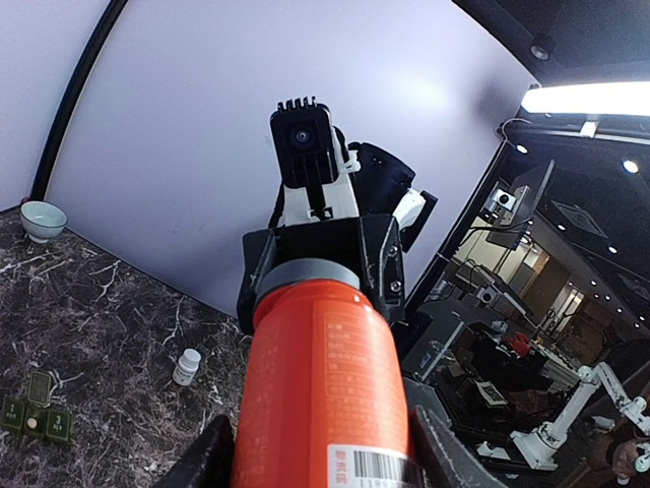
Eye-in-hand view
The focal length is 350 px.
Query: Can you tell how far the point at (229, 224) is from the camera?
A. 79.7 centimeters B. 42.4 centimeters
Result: A.
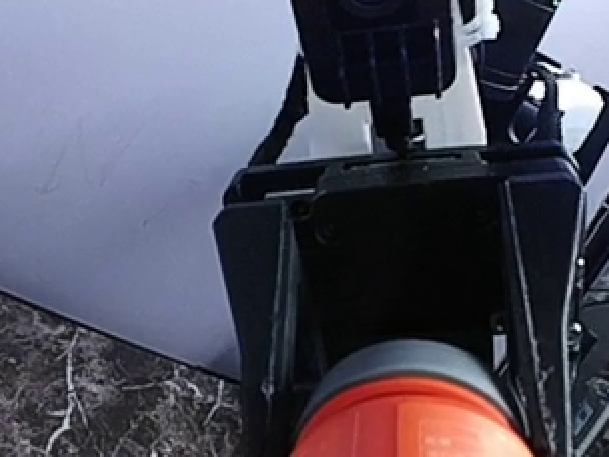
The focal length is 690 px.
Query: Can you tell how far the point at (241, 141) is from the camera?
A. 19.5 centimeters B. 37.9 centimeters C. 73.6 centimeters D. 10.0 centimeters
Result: C.
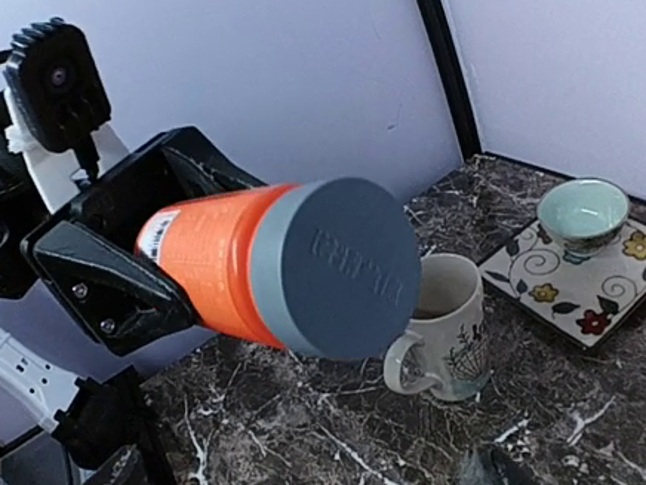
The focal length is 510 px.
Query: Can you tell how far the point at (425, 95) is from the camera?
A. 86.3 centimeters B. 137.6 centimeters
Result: A.
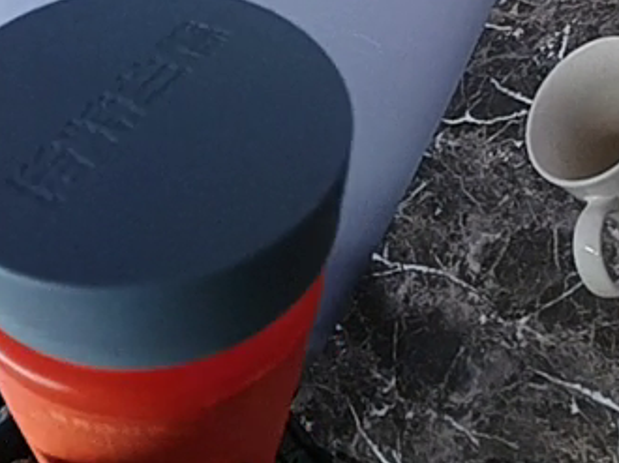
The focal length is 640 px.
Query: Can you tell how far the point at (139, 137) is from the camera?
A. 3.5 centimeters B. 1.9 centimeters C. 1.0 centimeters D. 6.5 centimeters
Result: D.
